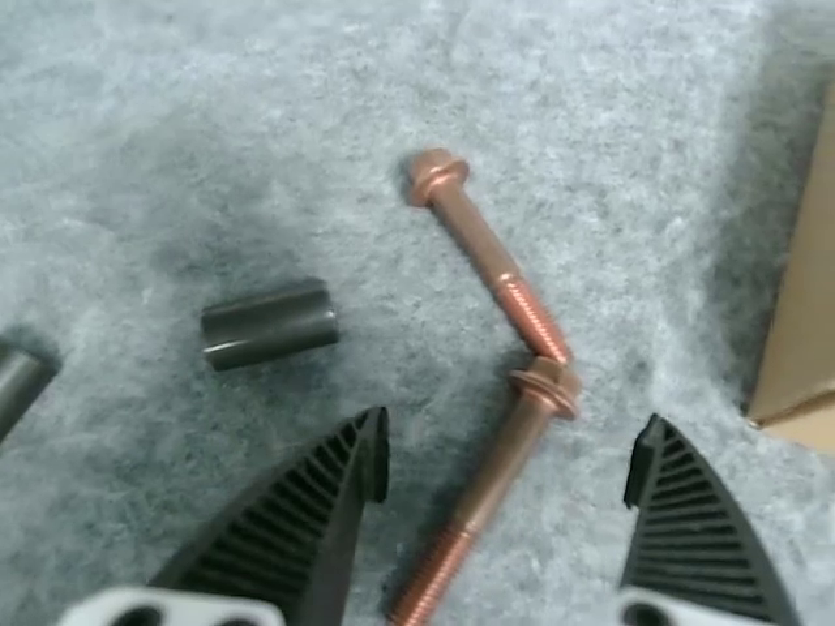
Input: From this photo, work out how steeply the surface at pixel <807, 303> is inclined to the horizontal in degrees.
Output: 87
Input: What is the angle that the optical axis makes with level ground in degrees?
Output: 67
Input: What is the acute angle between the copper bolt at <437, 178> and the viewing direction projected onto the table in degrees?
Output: 27
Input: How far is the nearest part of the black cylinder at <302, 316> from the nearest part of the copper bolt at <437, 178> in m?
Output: 0.038
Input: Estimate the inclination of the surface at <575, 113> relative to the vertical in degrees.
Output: 90
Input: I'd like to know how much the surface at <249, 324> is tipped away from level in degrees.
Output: 6
